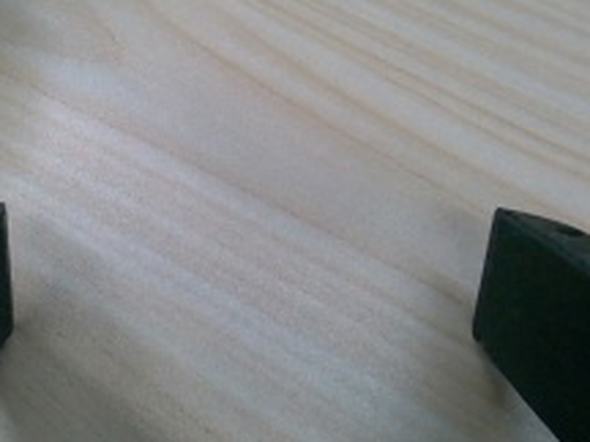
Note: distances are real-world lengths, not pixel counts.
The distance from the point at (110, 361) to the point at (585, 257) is 3 inches.
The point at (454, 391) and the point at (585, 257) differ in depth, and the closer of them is the point at (585, 257).
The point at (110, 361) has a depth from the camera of 4 inches.
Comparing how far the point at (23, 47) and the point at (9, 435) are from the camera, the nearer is the point at (9, 435).
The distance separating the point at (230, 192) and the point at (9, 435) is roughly 2 inches.
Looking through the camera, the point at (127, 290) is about 4 inches away.
